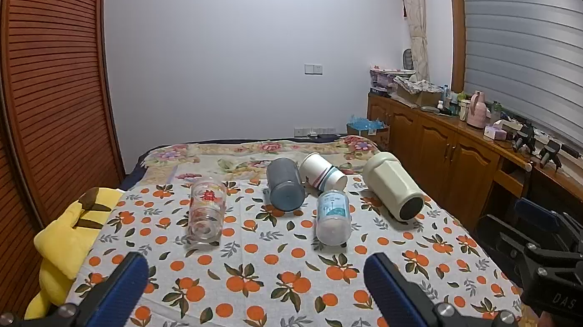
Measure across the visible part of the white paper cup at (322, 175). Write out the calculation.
Real span: about 5.9 cm
Endpoints: (313, 187), (331, 164)
Span in pixels = sqrt((331 - 313)^2 + (187 - 164)^2) = 29 px
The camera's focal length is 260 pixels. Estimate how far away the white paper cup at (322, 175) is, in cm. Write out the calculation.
Distance = focal length * real span / span in pixels = 260 * 5.9 / 29 = 52.9 cm
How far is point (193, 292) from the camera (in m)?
0.30
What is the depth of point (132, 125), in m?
2.18
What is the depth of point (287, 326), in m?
0.26
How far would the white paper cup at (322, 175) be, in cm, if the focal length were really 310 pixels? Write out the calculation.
Distance = focal length * real span / span in pixels = 310 * 5.9 / 29 = 63.1 cm
